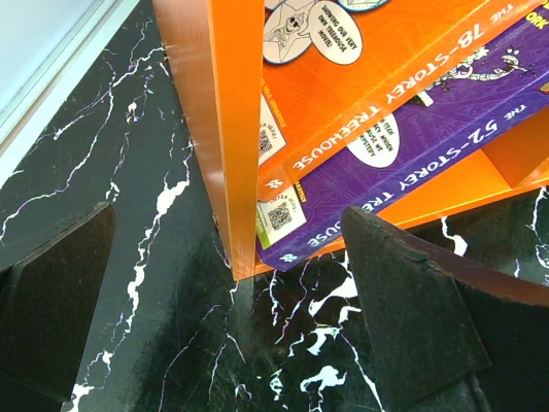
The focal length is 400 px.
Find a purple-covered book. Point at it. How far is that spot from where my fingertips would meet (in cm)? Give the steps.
Where the fingertips would meet: at (228, 220), depth ~ 14.9 cm
Purple-covered book: at (505, 82), depth ~ 15.0 cm
Ahead = object depth - fingertip depth = 15.0 - 14.9 = 0.1 cm
Right of the fingertips ~ 10.4 cm
Down from the fingertips ~ -5.2 cm
Straight-line distance = sqrt(ahead**2 + right**2 + down**2) = sqrt(0.1**2 + 10.4**2 + (-5.2)**2) = 11.6 cm
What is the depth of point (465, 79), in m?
0.160
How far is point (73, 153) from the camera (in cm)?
28.2
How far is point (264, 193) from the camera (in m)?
0.200
